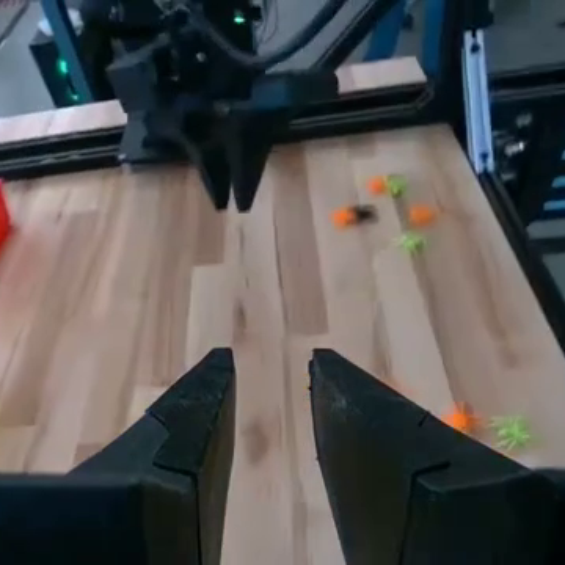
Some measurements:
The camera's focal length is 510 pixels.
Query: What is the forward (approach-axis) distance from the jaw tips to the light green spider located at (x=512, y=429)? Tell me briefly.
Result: Around 222 mm to go.
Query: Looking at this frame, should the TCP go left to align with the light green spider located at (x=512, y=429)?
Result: no
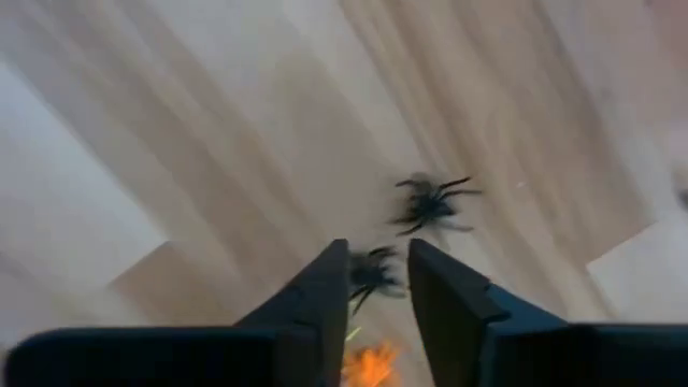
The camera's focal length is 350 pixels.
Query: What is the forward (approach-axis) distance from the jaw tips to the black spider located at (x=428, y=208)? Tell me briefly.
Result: Around 33 mm to go.
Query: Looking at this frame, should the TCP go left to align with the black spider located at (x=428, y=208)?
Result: no
